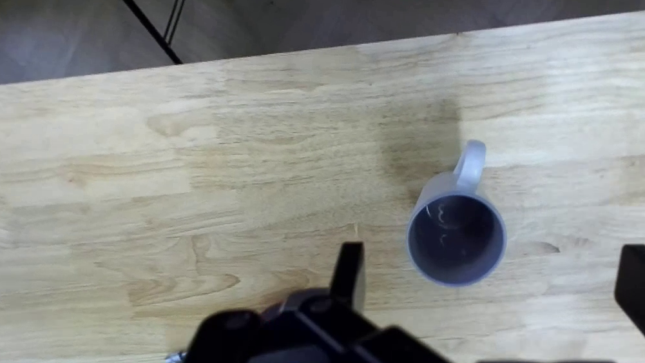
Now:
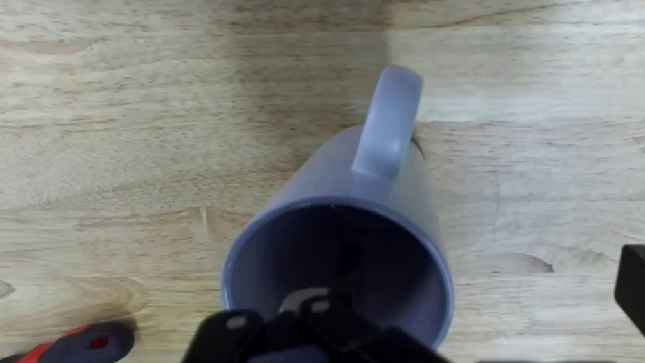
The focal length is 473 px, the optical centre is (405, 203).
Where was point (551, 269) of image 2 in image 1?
[558, 250]
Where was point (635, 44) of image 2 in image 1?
[587, 121]
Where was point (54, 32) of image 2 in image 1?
[288, 133]
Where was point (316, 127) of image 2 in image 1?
[421, 174]
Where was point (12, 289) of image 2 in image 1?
[238, 280]
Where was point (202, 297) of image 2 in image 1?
hidden
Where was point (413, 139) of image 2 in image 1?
hidden
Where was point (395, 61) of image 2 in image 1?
[462, 137]
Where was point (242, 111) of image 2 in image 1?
[381, 168]
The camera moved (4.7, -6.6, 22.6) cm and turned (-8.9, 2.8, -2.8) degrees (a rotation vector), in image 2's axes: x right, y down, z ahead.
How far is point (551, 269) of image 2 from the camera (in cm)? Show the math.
Same point in image 1: (558, 250)
Lens distortion: small
Without the rotation = (558, 250) rotated by (8.9, -2.8, 2.8) degrees = (532, 183)
Parallax in y = 183 - 269 = -86 px
Pixels from centre = 183 - 203 = -20 px
Depth = (focal length · move down - pixels from centre · move ahead) / parallax = (473 · (-6.6) - (-20) · 22.6) / (-86) = (-3121.8 - (-452)) / (-86) = -2669.8 / (-86) = 31.0 cm
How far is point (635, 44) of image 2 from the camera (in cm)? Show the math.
Same point in image 1: (587, 121)
Lens distortion: small
Without the rotation = (587, 121) rotated by (8.9, -2.8, 2.8) degrees = (573, 54)
Parallax in x = 573 - 635 = -62 px
Pixels from centre = 573 - 405 = 168 px
Depth = (focal length · move right - pixels from centre · move ahead) / parallax = (473 · 4.7 - 168 · 22.6) / (-62) = (2223.1 - 3796.8) / (-62) = -1573.7 / (-62) = 25.4 cm
